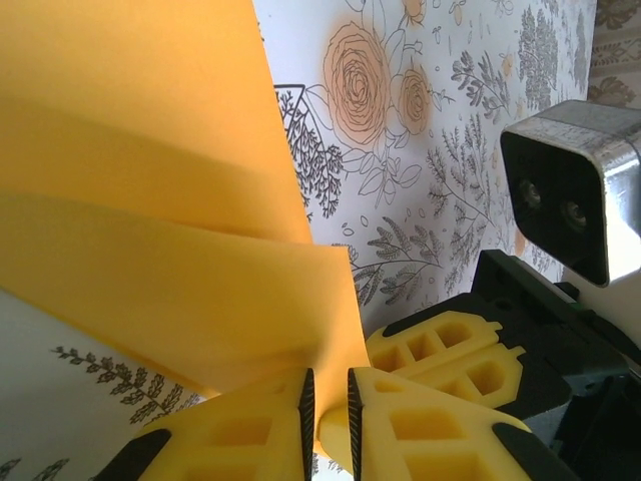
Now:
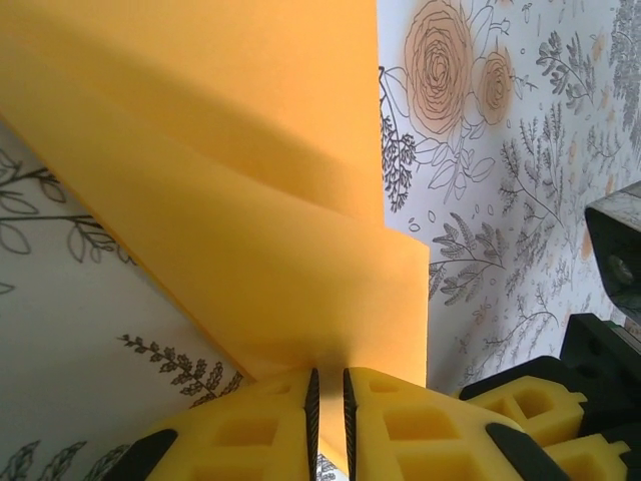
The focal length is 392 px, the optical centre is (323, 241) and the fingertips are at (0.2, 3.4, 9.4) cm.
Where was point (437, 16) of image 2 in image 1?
[352, 38]
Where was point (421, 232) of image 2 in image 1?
[355, 236]
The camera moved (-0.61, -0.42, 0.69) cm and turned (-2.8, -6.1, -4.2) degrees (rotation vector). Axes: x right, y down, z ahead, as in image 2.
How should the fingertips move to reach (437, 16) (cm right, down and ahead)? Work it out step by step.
Same point in image 1: (352, 38)
Lens distortion: small
Corrected for the turn = (352, 38) rotated by (2.8, 6.1, 4.2) degrees = (412, 14)
Parallax in x = 412 − 437 = -25 px
Pixels from centre = 412 − 323 = 89 px
Depth = (focal length × move right − pixels from centre × move ahead) ÷ parallax = (392 × (-0.61) − 89 × 0.69) ÷ (-25) = (-239.12 − 61.41) ÷ (-25) = -300.53 ÷ (-25) = 12.0 cm
Right of the camera = (x − centre x) × depth ÷ focal length = (437 − 323) × 12.0 ÷ 392 = 3.5 cm
Down from the camera = (y − centre y) × depth ÷ focal length = (16 − 241) × 12.0 ÷ 392 = -6.9 cm
From the fingertips = (right, down, depth) − fingertips = (3.5, -6.9, 12.0) − (0.2, 3.4, 9.4) = (3.3, -10.3, 2.6) cm
Would closing now pinch that exact spot? no
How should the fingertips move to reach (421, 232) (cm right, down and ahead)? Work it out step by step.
Same point in image 1: (355, 236)
Lens distortion: small
Corrected for the turn = (355, 236) rotated by (2.8, 6.1, 4.2) degrees = (399, 221)
Parallax in x = 399 − 421 = -22 px
Pixels from centre = 399 − 323 = 76 px
Depth = (focal length × move right − pixels from centre × move ahead) ÷ parallax = (392 × (-0.61) − 76 × 0.69) ÷ (-22) = (-239.12 − 52.44) ÷ (-22) = -291.56 ÷ (-22) = 13.3 cm
Right of the camera = (x − centre x) × depth ÷ focal length = (421 − 323) × 13.3 ÷ 392 = 3.3 cm
Down from the camera = (y − centre y) × depth ÷ focal length = (232 − 241) × 13.3 ÷ 392 = -0.3 cm
From the fingertips = (right, down, depth) − fingertips = (3.3, -0.3, 13.3) − (0.2, 3.4, 9.4) = (3.1, -3.7, 3.9) cm
Would closing now pinch that exact spot? no
